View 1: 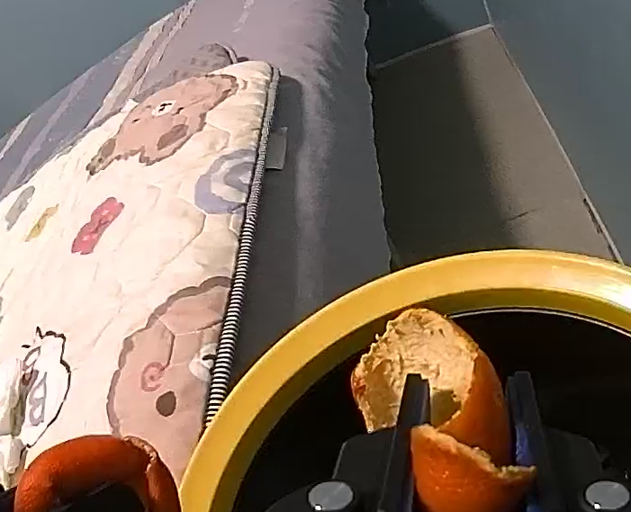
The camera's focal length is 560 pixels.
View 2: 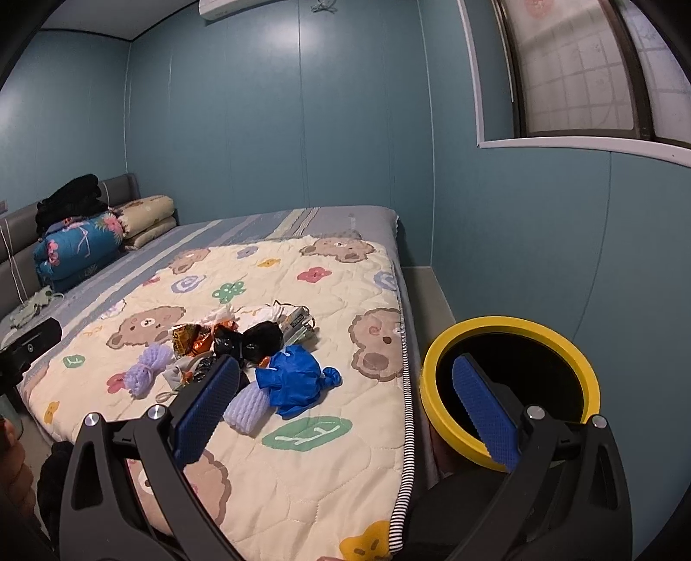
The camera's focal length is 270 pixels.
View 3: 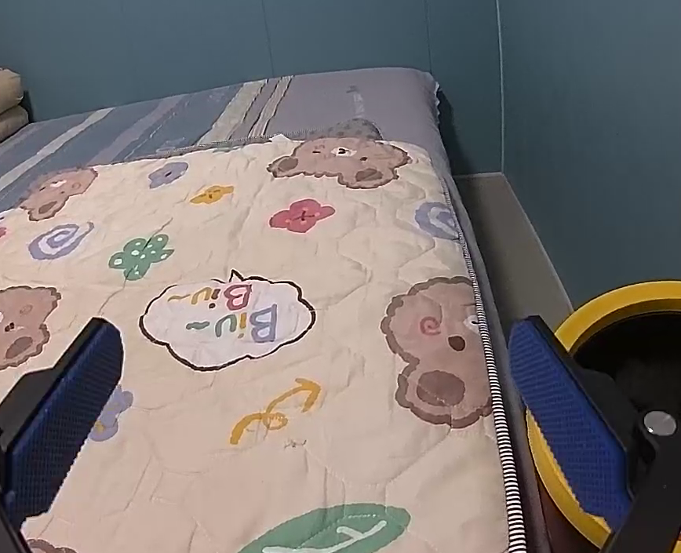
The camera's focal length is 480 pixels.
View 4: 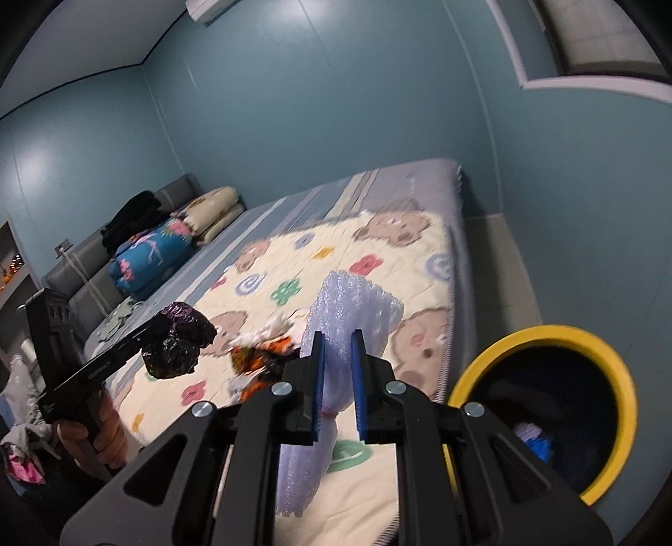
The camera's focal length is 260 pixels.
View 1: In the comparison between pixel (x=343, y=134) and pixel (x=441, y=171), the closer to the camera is pixel (x=343, y=134).
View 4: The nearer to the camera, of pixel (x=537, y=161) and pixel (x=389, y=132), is pixel (x=537, y=161).
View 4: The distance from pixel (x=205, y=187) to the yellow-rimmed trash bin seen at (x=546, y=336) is 2.772m.
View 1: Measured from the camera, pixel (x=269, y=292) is 0.429m away.
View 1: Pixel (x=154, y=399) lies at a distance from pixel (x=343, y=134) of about 0.437m.
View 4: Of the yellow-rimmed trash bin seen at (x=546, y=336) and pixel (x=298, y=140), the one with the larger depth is pixel (x=298, y=140).
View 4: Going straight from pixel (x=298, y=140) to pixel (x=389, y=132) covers 0.676m.
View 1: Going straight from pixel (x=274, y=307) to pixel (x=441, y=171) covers 0.882m.
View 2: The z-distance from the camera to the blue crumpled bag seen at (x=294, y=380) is 0.313m.
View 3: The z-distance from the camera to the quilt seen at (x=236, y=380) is 0.421m.
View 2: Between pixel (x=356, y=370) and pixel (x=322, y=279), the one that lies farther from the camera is pixel (x=322, y=279).
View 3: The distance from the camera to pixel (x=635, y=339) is 0.382m.
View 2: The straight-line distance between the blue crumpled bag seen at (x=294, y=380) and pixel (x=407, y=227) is 1.672m.
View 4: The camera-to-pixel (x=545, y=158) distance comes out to 0.544m.
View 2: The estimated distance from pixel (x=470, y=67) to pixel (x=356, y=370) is 1.139m.
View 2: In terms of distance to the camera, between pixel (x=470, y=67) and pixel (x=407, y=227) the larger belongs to pixel (x=407, y=227).
